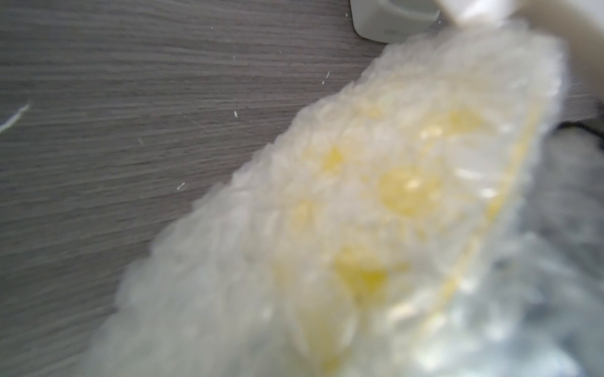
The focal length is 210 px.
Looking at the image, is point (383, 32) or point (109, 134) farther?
point (383, 32)

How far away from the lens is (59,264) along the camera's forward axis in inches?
3.22

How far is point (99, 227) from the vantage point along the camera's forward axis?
0.282ft

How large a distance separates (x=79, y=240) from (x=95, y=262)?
10 millimetres

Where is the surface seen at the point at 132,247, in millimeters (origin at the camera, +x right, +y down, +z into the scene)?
(-74, 26, 91)

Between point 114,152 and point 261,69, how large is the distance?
0.244 ft

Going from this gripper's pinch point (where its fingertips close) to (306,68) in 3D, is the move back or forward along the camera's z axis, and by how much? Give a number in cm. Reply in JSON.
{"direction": "forward", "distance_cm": 2.4}

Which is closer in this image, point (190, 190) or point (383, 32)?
point (190, 190)

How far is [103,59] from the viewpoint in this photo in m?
0.085

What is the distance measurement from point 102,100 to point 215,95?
43 millimetres

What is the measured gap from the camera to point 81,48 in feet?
0.270

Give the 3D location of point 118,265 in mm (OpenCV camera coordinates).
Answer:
(-79, 33, 89)

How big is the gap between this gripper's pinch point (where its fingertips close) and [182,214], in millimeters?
68

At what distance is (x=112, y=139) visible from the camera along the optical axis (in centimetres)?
8.7

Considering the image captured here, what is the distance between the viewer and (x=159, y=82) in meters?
0.092

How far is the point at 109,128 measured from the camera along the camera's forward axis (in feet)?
0.282

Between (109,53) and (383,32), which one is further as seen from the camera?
(383,32)

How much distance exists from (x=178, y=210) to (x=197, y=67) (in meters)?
0.063

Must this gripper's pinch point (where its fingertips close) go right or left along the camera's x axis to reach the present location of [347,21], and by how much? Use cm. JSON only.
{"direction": "right", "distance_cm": 2.5}

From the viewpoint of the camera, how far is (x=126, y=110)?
88 millimetres

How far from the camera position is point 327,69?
12.4 centimetres

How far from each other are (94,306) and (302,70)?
5.50 inches

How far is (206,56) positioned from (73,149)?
0.064 m

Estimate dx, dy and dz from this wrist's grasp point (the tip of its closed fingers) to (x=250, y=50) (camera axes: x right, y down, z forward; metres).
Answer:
(-0.028, -0.114, 0.012)

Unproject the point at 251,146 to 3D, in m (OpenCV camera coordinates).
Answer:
(-0.028, -0.018, 0.108)
